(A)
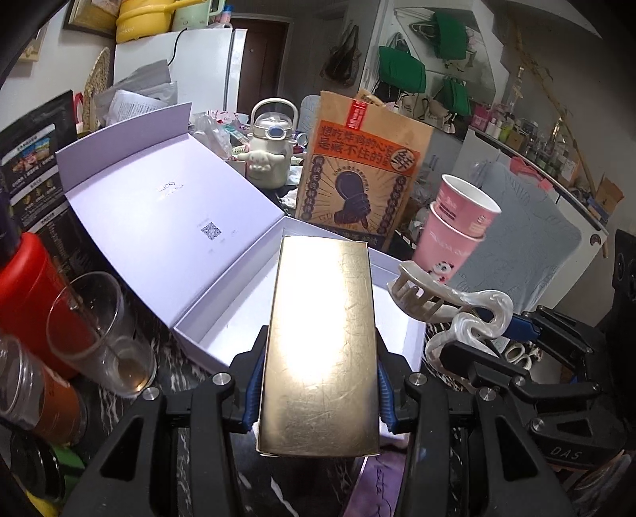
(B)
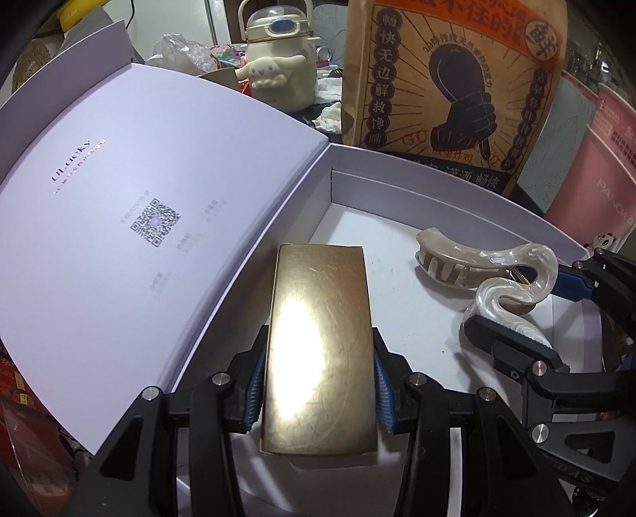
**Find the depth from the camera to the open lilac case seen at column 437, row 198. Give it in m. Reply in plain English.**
It's 0.146 meters away.

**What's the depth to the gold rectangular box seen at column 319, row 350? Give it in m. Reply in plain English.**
Around 0.091 meters.

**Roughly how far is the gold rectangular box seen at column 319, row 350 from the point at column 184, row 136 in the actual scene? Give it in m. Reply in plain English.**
My estimate is 0.132 meters.

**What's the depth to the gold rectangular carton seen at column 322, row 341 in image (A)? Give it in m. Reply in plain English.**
Close to 0.091 meters.

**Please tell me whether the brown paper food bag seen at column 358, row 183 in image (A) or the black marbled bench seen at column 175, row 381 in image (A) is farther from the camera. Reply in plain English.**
Probably the brown paper food bag.

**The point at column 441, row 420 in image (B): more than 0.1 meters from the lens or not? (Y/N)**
N

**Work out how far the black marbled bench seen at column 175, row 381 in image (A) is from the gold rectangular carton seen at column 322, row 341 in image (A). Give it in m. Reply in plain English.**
Looks like 0.205 meters.

